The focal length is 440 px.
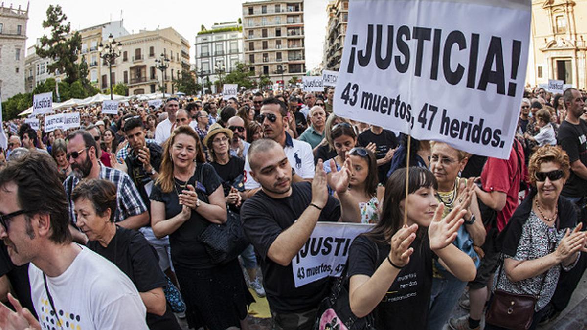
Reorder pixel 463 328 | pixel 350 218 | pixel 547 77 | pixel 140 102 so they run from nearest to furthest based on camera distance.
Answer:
pixel 350 218, pixel 463 328, pixel 140 102, pixel 547 77

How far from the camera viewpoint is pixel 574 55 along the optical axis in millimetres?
44844

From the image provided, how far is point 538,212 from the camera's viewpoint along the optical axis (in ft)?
10.5

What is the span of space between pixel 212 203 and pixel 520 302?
97.4 inches

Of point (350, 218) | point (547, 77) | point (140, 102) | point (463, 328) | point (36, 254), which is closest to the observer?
point (36, 254)

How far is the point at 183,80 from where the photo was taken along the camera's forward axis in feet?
200

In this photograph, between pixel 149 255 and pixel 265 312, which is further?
pixel 265 312

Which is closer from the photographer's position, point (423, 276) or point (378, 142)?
point (423, 276)

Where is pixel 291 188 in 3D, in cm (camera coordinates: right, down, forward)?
(-1, 16, 301)

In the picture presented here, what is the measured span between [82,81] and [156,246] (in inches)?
2213

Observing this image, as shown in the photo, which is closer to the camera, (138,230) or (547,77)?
(138,230)

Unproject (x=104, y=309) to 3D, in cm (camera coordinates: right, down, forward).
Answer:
(-78, 60, 184)

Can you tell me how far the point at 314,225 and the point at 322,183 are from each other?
256 millimetres

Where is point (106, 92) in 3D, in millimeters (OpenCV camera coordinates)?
(-30038, -11701, 71312)

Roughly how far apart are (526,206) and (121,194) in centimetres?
326

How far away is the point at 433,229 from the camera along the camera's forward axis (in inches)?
83.9

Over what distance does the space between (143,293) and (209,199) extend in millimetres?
1307

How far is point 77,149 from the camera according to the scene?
395 centimetres

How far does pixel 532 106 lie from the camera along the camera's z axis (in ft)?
34.6

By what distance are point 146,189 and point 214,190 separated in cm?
130

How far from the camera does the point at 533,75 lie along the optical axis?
155ft

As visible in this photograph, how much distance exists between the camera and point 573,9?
1752 inches

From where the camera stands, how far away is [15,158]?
79.5 inches
